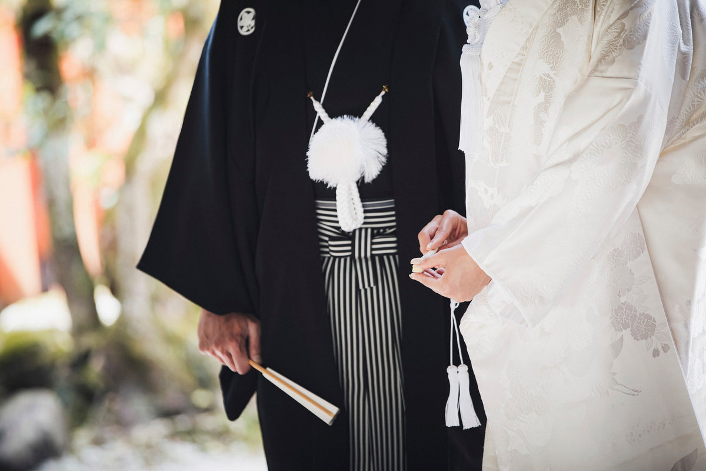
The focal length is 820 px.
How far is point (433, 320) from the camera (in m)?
1.488
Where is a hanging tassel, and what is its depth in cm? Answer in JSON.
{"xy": [470, 88], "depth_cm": 128.0}
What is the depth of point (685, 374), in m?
1.159
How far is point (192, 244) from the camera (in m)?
1.611
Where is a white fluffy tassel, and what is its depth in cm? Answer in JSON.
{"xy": [347, 158], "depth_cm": 144.2}
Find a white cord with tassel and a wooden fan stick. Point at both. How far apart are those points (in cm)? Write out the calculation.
White cord with tassel: pixel (459, 384), depth ≈ 138.5 cm
Wooden fan stick: pixel (299, 394), depth ≈ 149.2 cm
Difference in the image plane ≈ 27.8 cm
Depth difference = 149.2 - 138.5 = 10.7 cm
Straight-line distance = √(difference in the image plane² + depth difference²) = √(27.8² + 10.7²) = 29.8 cm
